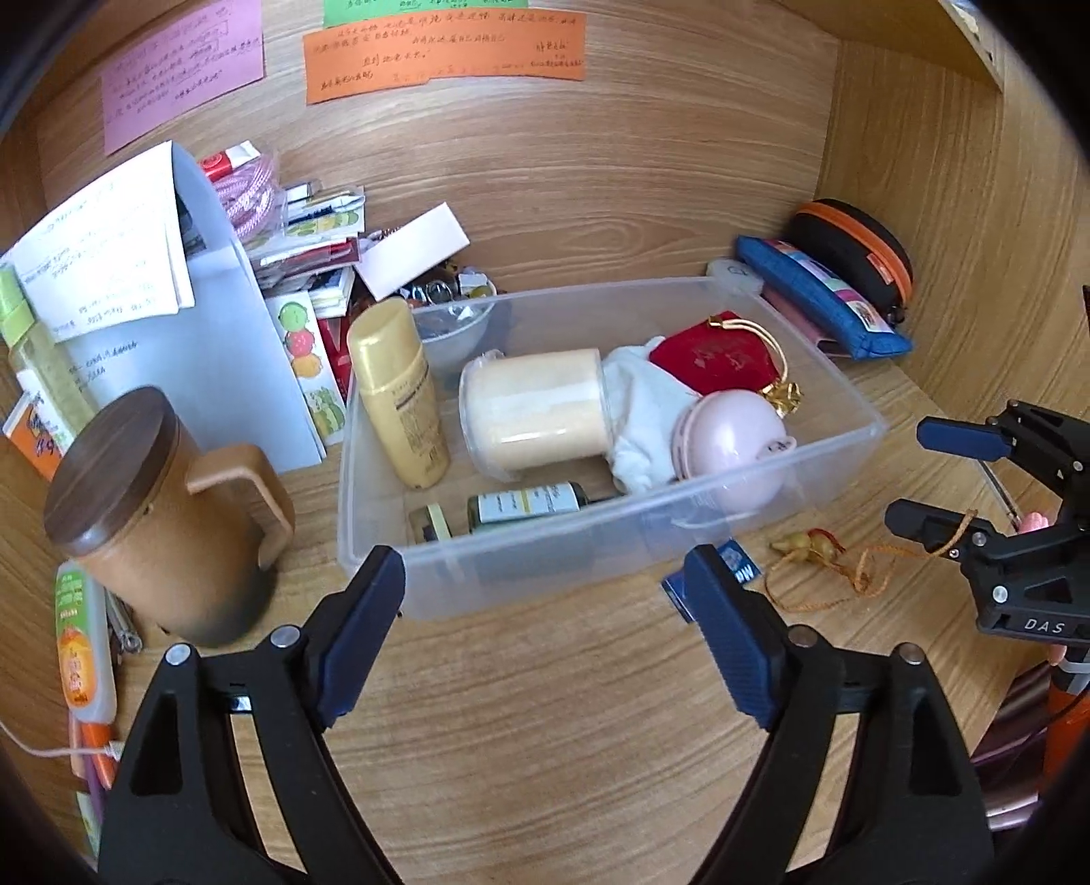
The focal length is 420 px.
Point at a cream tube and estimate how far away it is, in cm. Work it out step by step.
Position in the image: (535, 410)
Edges: (461, 422), (604, 398)
Size in pixels = sqrt((604 - 461)^2 + (422 - 398)^2) = 145 px
True size ≈ 6.6 cm
Depth = focal length * true size / size in pixels = 420 * 6.6 / 145 = 19.1 cm
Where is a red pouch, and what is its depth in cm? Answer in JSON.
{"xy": [706, 357], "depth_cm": 23.3}
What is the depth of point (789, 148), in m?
0.317
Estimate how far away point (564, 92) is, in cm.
24.1
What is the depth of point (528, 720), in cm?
15.0
